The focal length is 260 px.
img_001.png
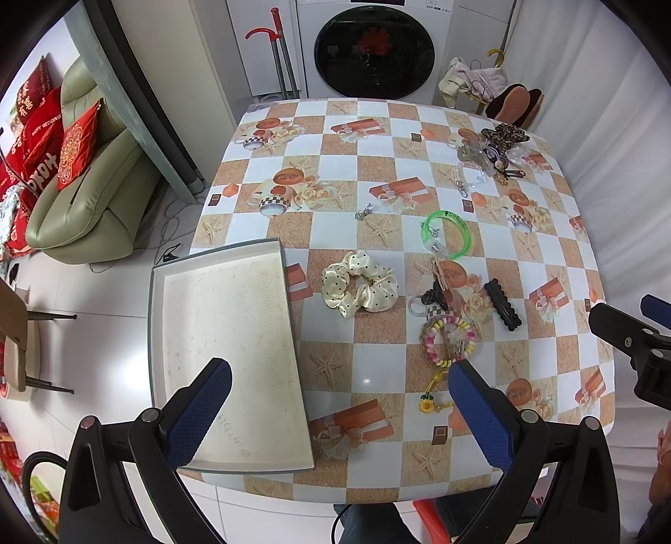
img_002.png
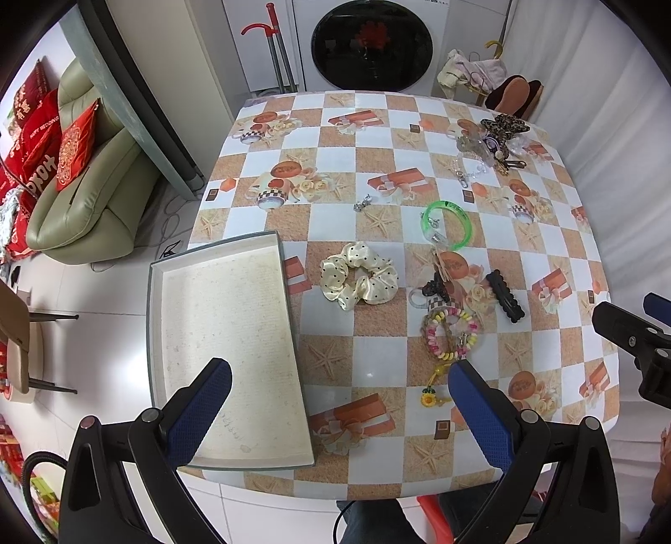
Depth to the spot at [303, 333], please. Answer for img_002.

It's 0.316 m away.

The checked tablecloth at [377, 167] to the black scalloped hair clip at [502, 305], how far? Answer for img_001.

That's roughly 0.299 m.

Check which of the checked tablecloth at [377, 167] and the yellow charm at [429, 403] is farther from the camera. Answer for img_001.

I think the checked tablecloth.

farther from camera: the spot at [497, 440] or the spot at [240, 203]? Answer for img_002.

It's the spot at [240, 203].

